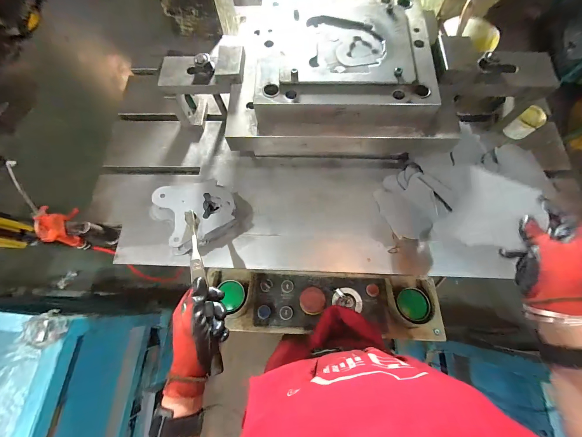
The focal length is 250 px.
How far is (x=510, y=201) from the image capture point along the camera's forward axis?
376 millimetres

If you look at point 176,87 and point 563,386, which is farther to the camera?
point 176,87

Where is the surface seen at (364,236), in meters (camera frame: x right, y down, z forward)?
(0.165, 0.040, 0.559)

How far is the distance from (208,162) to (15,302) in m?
1.504

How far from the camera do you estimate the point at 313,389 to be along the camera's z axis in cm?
22.0

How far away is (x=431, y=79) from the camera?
431 millimetres

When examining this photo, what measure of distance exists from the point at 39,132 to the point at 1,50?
48.4cm

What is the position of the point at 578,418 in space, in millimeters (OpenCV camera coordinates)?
(319, 222, 277)

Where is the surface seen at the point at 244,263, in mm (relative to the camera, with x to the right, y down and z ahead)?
(-101, 99, 544)

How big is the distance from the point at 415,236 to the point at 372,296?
0.166m

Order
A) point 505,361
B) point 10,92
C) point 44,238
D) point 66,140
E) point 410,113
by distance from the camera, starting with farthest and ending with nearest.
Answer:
point 66,140, point 10,92, point 505,361, point 44,238, point 410,113

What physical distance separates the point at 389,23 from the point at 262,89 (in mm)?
271

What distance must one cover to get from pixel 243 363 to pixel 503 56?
927mm

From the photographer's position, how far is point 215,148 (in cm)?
62.4

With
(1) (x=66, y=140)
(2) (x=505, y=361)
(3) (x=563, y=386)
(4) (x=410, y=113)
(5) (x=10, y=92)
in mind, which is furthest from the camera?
(1) (x=66, y=140)

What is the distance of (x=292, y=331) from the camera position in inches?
22.08

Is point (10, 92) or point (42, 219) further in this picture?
point (10, 92)

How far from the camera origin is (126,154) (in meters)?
0.597

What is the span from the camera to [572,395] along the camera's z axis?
0.920 ft

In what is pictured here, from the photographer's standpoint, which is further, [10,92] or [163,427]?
[10,92]

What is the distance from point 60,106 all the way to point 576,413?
2831 millimetres

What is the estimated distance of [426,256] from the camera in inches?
21.22

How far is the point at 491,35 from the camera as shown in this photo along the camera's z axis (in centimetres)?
59.1
